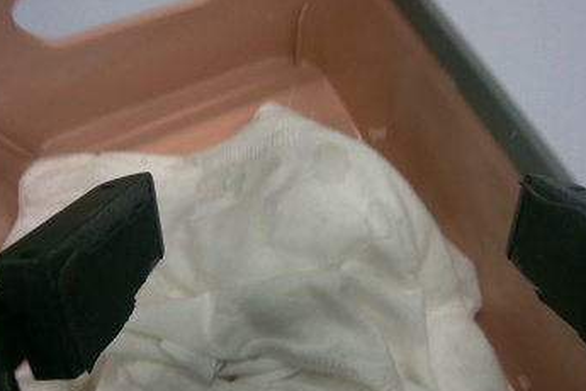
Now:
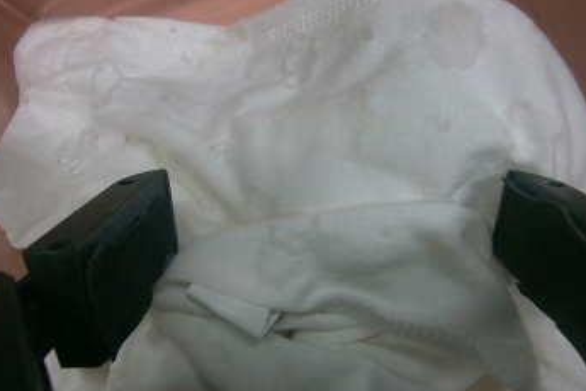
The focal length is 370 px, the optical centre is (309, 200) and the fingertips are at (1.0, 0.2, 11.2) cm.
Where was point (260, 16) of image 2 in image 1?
[207, 150]
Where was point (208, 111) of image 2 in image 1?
[167, 219]
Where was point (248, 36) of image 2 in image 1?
[199, 164]
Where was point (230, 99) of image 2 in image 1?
[185, 208]
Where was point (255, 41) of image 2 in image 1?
[204, 167]
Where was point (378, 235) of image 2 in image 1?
[286, 296]
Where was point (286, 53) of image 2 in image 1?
[225, 175]
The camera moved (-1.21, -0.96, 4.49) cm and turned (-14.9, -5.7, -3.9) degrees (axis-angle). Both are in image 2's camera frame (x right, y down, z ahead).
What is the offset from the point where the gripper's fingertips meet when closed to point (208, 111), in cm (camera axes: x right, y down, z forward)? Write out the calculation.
Same point in image 1: (167, 219)
Lens distortion: small
With the camera's turn undone = (167, 219) rotated by (14.9, 5.7, 3.9) degrees = (207, 114)
Shift in y = 114 - 111 = 3 px, too small to triangulate
Depth by eye: about 11.1 cm
Right of the camera = (x - centre x) * depth / focal length = (208 - 309) * 11.1 / 370 = -3.0 cm
Down from the camera = (y - centre y) * depth / focal length = (111 - 200) * 11.1 / 370 = -2.7 cm
From the fingertips = (right, down, depth) - fingertips = (-3.0, -2.7, 11.1) - (1.0, 0.2, 11.2) = (-4.0, -2.9, -0.1) cm
Would the fingertips close on that exact spot? no
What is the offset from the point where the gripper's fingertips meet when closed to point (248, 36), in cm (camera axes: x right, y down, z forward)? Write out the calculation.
Same point in image 1: (199, 164)
Lens distortion: small
With the camera's turn undone = (199, 164) rotated by (14.9, 5.7, 3.9) degrees = (239, 58)
Shift in y = 58 - 36 = 22 px
Pixels from centre = 58 - 200 = -142 px
Depth = (focal length * move down - pixels from centre * move ahead) / shift = (370 * (-0.96) - (-142) * 4.49) / 22 = (-355.2 - (-637.58)) / 22 = 282.38 / 22 = 12.8 cm
Right of the camera = (x - centre x) * depth / focal length = (248 - 309) * 12.8 / 370 = -2.1 cm
Down from the camera = (y - centre y) * depth / focal length = (36 - 200) * 12.8 / 370 = -5.7 cm
From the fingertips = (right, down, depth) - fingertips = (-2.1, -5.7, 12.8) - (1.0, 0.2, 11.2) = (-3.1, -5.9, 1.6) cm
Would the fingertips close on that exact spot? no
